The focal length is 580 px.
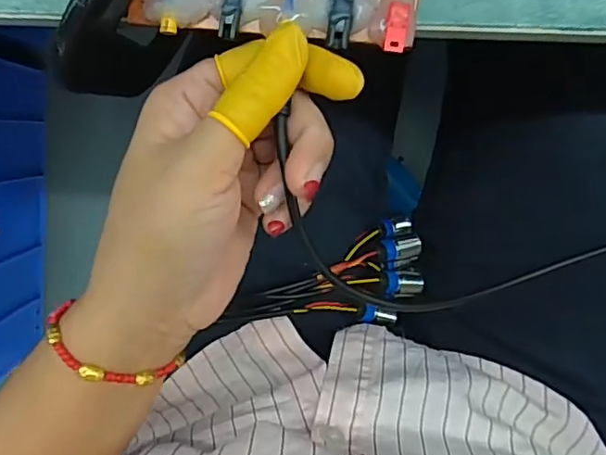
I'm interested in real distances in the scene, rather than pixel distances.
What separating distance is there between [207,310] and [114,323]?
4.1cm

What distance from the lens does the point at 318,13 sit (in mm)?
228

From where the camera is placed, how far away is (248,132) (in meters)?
0.217

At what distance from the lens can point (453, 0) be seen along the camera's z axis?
242mm

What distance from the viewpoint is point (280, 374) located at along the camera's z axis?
14.53 inches

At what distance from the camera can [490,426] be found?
13.54 inches

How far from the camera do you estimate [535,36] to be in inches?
9.50

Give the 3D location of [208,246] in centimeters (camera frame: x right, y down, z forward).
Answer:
(-3.6, 0.7, 21.5)

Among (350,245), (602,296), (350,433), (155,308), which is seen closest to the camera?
(155,308)

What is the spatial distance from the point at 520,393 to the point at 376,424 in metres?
0.105

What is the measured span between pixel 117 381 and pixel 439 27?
0.198 meters

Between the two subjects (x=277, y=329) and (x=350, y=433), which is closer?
(x=350, y=433)

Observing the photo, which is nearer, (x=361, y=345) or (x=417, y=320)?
(x=361, y=345)

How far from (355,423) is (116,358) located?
14.6 cm

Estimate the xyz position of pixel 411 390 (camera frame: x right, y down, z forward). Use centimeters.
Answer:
(6.0, 9.1, 34.6)

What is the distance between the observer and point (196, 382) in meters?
0.370

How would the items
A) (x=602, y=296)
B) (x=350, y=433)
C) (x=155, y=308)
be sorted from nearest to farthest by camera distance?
(x=155, y=308) → (x=350, y=433) → (x=602, y=296)

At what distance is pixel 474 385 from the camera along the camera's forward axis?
361mm

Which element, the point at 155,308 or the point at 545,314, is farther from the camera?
the point at 545,314

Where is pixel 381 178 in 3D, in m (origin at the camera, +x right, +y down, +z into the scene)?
(0.057, -0.037, 0.440)

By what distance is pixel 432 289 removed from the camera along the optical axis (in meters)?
0.419

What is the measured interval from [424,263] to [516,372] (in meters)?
0.091

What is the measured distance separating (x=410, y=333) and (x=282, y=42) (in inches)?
10.49
